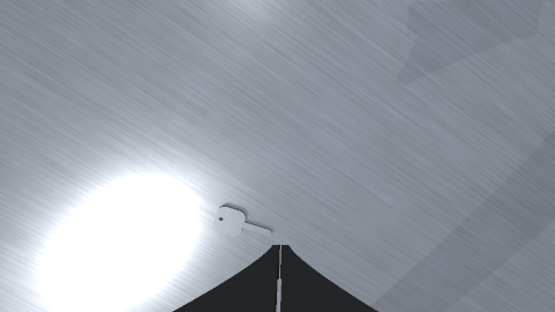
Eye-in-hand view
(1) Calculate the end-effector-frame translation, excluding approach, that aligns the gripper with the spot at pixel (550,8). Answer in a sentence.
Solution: The offset is 22.1 cm to the right and 14.7 cm up.
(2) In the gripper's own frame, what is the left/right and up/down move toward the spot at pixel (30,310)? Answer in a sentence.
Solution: Shift it 26.4 cm to the left and 14.1 cm down.
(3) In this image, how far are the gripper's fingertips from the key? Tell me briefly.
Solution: About 13.6 cm from the key.
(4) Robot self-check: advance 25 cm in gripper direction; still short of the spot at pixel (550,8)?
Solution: No
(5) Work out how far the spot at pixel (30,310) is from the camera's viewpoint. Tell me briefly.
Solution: Around 28.4 cm.
